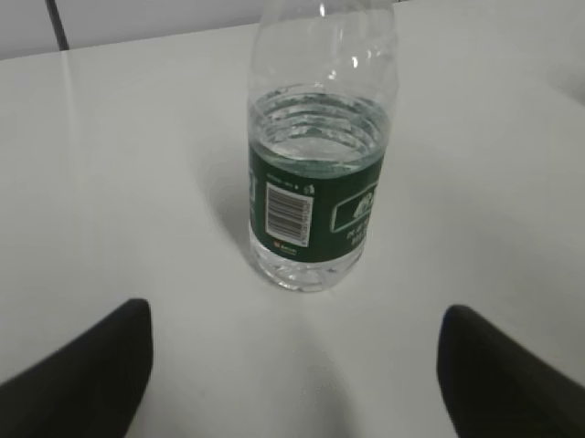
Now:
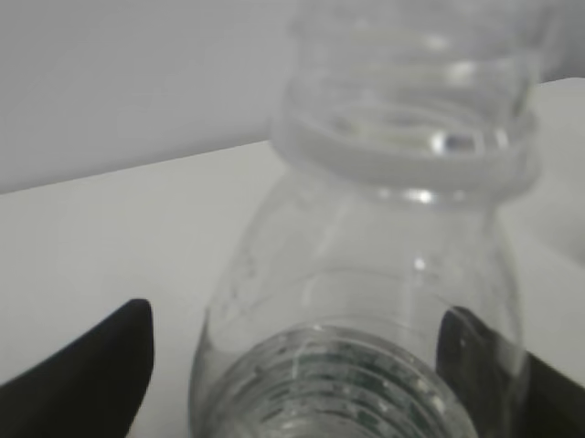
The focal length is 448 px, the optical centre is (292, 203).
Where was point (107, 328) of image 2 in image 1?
on the gripper
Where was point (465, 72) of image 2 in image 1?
out of view
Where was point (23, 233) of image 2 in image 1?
[113, 76]
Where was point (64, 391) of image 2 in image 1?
on the gripper
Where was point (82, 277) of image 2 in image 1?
[160, 104]
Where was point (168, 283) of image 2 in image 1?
[219, 110]
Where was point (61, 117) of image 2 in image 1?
out of view
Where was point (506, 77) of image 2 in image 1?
out of view
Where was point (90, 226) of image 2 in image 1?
[160, 75]
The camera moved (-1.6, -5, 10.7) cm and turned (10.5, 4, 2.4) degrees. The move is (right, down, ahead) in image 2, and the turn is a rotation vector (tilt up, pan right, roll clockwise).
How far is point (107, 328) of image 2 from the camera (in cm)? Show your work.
Match in image 1: it moves with the camera, so can't triangulate
Depth ≈ 9.8 cm
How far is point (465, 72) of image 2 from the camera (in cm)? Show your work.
Match in image 1: out of view, so can't triangulate
Depth ≈ 55.9 cm
